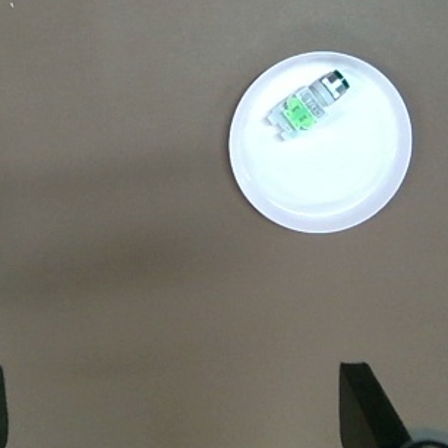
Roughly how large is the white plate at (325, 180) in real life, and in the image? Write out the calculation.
Physical size ≈ 18.4 cm
Edges: (319, 51), (319, 232)
Apparent size = 232 - 51 = 181 px
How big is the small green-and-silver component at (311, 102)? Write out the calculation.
Physical size ≈ 8.0 cm
Edges: (279, 128), (344, 77)
Apparent size = sqrt((344 - 279)^2 + (128 - 77)^2) = 83 px
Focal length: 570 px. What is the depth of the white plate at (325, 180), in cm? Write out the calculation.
Depth = focal length * physical size / apparent size = 570 * 18.4 / 181 = 57.9 cm
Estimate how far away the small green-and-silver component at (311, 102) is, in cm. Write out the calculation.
Depth = focal length * physical size / apparent size = 570 * 8.0 / 83 = 54.9 cm
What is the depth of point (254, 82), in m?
0.561
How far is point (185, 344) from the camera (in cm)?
62.6
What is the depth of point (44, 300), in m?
0.622
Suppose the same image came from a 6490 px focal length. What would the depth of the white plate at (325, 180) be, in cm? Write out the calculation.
Depth = focal length * physical size / apparent size = 6490 * 18.4 / 181 = 659.8 cm
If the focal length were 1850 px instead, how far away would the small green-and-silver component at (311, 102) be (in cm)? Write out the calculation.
Depth = focal length * physical size / apparent size = 1850 * 8.0 / 83 = 178.3 cm
